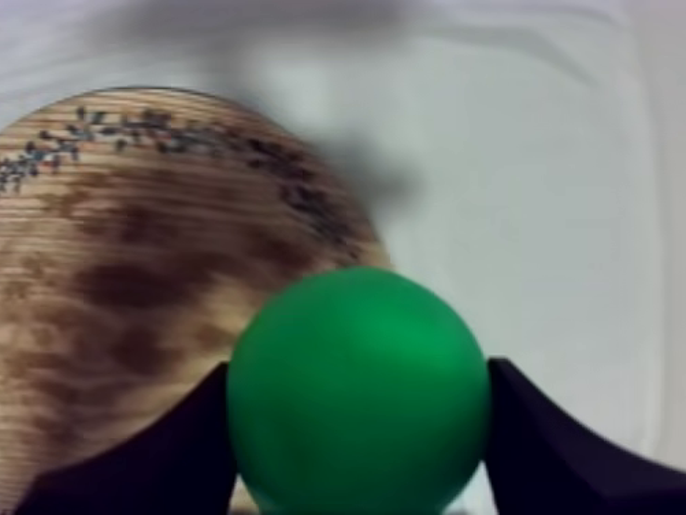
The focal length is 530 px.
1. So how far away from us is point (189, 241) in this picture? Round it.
Around 28 centimeters.
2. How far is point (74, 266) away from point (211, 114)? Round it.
Around 11 centimeters.
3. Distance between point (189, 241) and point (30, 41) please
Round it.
Around 14 centimeters.
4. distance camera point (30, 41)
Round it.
Around 23 centimeters.
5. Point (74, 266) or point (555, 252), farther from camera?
Point (555, 252).
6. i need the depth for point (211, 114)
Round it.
Around 26 centimeters.
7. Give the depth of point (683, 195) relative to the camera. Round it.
Around 35 centimeters.
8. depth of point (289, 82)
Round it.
Around 28 centimeters.
